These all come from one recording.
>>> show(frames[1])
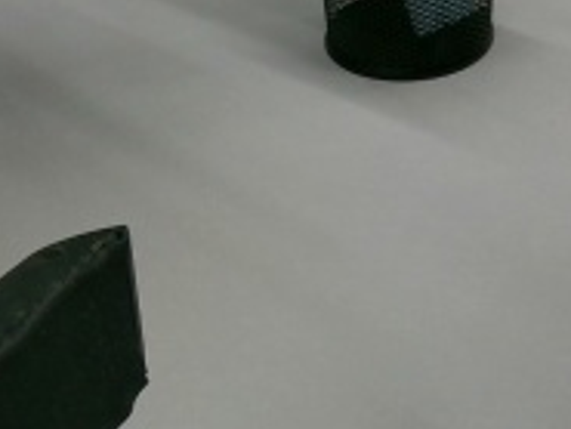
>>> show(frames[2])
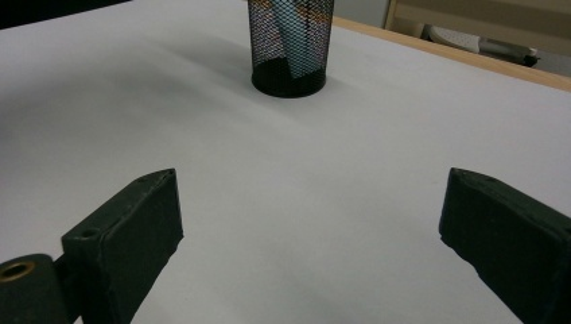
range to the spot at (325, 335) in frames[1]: 20.4 centimeters
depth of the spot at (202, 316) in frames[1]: 21.8 centimeters
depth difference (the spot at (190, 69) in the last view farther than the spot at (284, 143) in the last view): 9.5 centimeters
